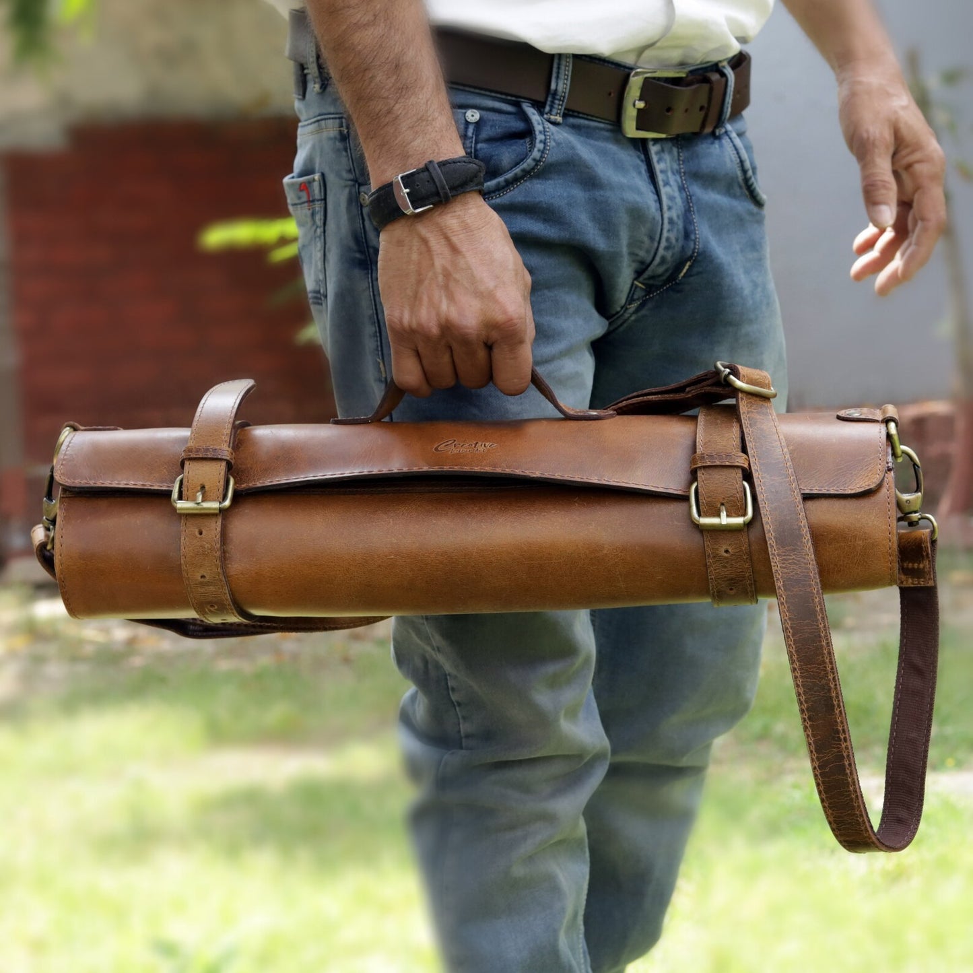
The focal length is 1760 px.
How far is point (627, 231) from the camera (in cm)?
106.2
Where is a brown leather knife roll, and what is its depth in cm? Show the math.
Location: (518, 533)
Edge pixels: (48, 492), (933, 567)
Apparent span = √((933 - 48)² + (567 - 492)²) = 888 px
True span ≈ 51.2 cm
Distance from the camera = focal length × true span / apparent span = 1760 × 51.2 / 888 = 101.5 cm
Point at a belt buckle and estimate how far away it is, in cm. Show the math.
Location: (638, 104)
Edge pixels: (627, 135), (656, 67)
Apparent span = √((656 - 627)² + (135 - 67)²) = 74 px
True span ≈ 4.4 cm
Distance from the camera = focal length × true span / apparent span = 1760 × 4.4 / 74 = 104.6 cm
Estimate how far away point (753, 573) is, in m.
0.992
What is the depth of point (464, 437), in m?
1.019
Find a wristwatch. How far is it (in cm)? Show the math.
Location: (424, 188)
Edge pixels: (367, 210), (485, 165)
Apparent span = √((485 - 367)² + (210 - 165)²) = 126 px
True span ≈ 7.0 cm
Distance from the camera = focal length × true span / apparent span = 1760 × 7.0 / 126 = 97.8 cm
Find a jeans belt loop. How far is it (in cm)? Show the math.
Location: (725, 97)
Edge pixels: (721, 135), (729, 64)
Apparent span = √((729 - 721)² + (135 - 64)²) = 71 px
True span ≈ 4.5 cm
Distance from the camera = focal length × true span / apparent span = 1760 × 4.5 / 71 = 111.5 cm
